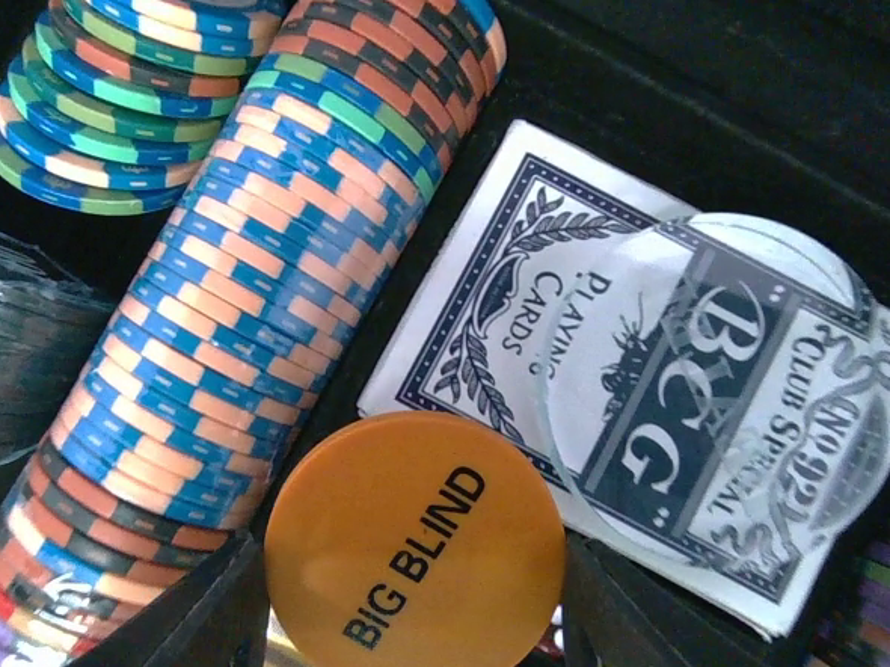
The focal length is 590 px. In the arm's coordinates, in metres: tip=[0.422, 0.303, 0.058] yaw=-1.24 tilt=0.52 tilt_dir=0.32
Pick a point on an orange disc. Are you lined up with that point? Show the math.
Orange disc: at (414, 556)
Where the gripper would land: (414, 574)
Error right in the image ≈ -0.001 m
Error up in the image ≈ 0.004 m
Image right, in the arm's axes = (cos(yaw), sin(yaw)) = (cos(-1.24), sin(-1.24)) = (0.325, -0.946)
Image up, in the arm's axes = (-sin(yaw), cos(yaw)) = (0.946, 0.325)
Move = error right × image right + error up × image up = -0.001 × (0.325, -0.946) + 0.004 × (0.946, 0.325) = (0.003, 0.002) m
Target = tip + move = (0.422, 0.303) + (0.003, 0.002) = (0.425, 0.305) m
Distance to move = √(0.003² + 0.002²) = 0.004 m
Lined up (within 0.02 m)? 0.004 < 0.02, so yes
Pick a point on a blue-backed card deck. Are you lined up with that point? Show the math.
Blue-backed card deck: at (528, 285)
Where the gripper would land: (414, 574)
Error right in the image ≈ 0.021 m
Error up in the image ≈ 0.050 m
Image right, in the arm's axes = (cos(yaw), sin(yaw)) = (cos(-1.24), sin(-1.24)) = (0.325, -0.946)
Image up, in the arm's axes = (-sin(yaw), cos(yaw)) = (0.946, 0.325)
Move = error right × image right + error up × image up = 0.021 × (0.325, -0.946) + 0.050 × (0.946, 0.325) = (0.054, -0.004) m
Target = tip + move = (0.422, 0.303) + (0.054, -0.004) = (0.476, 0.299) m
Distance to move = √(0.054² + (-0.004)²) = 0.054 m
Lined up (within 0.02 m)? 0.054 ≥ 0.02, so no
